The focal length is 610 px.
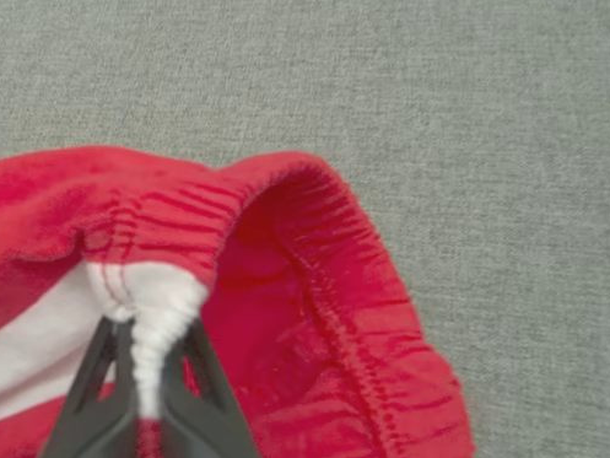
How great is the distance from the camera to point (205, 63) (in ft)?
0.755

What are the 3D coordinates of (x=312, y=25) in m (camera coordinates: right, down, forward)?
(0.001, -0.075, 0.239)

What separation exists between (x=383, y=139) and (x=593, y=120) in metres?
0.059

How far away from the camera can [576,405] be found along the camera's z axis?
16.5 cm

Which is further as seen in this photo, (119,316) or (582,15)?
(582,15)

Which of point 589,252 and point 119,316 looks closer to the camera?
point 119,316

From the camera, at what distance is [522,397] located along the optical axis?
165 mm

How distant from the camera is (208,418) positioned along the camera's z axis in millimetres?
75

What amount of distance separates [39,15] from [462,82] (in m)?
0.172

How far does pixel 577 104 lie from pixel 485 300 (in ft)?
0.243

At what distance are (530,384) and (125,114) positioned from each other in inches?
5.94

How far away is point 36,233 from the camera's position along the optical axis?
10.4 cm

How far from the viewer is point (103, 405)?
0.075 m

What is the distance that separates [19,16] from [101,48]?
0.053m

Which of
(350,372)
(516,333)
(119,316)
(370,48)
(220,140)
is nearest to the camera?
(119,316)

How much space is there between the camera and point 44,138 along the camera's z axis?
0.694ft

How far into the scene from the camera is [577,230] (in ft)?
0.623

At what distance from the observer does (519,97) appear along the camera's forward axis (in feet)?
0.709

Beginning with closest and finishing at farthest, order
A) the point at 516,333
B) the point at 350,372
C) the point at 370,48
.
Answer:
the point at 350,372 < the point at 516,333 < the point at 370,48

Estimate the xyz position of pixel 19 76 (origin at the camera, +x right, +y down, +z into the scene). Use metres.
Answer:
(-0.114, -0.064, 0.231)

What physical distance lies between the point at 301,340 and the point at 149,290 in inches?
1.91

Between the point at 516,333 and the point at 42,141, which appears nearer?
the point at 516,333

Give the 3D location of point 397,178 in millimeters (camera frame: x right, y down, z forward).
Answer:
(26, -15, 199)
